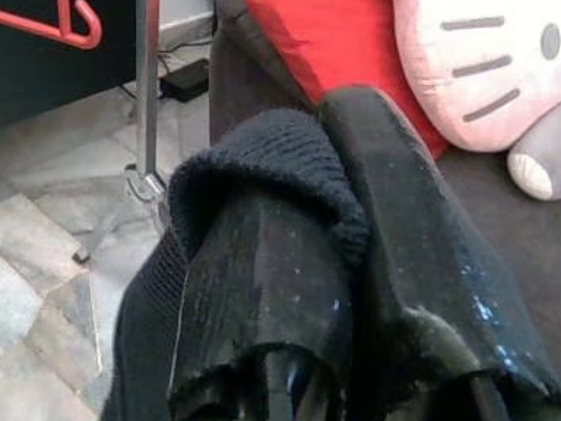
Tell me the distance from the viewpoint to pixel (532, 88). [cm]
70.7 centimetres.
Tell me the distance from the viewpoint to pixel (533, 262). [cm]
73.5 centimetres.
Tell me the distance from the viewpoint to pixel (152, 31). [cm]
72.6 centimetres.
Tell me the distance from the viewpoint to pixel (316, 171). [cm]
6.4 centimetres.
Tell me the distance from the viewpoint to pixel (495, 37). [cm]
67.3 centimetres.
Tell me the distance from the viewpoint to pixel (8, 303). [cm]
104.3 centimetres.
